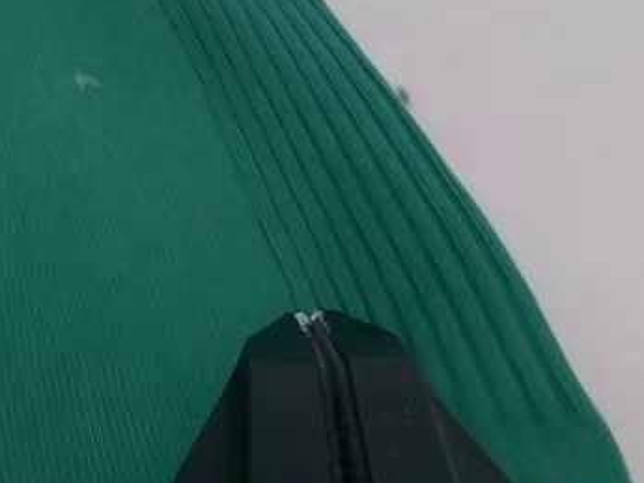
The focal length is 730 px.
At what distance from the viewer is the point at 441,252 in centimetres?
10.6

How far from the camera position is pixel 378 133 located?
0.114 meters

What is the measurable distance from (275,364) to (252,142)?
48mm

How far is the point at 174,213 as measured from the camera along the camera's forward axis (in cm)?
10.6

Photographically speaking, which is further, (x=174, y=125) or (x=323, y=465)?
(x=174, y=125)

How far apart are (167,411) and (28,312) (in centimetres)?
2.3

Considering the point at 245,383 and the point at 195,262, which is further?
the point at 195,262

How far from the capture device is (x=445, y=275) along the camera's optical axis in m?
0.104

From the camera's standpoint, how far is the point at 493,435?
93mm

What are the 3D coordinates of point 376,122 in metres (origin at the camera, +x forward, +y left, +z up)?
(0.117, -0.008, 0.019)

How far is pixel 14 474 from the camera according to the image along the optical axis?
85 millimetres

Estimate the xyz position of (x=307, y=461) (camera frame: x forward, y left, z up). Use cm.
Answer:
(6.4, 0.1, -1.9)

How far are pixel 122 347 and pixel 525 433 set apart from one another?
0.053 meters

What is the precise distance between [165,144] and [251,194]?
0.055ft

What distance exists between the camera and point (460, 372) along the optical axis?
98 mm

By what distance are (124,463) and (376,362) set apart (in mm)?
37

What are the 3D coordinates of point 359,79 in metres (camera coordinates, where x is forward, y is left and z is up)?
(0.121, -0.006, 0.026)

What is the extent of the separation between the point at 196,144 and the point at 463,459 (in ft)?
0.218

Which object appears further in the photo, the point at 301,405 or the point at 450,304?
the point at 450,304

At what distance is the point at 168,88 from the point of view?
0.392 ft

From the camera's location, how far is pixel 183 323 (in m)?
0.099
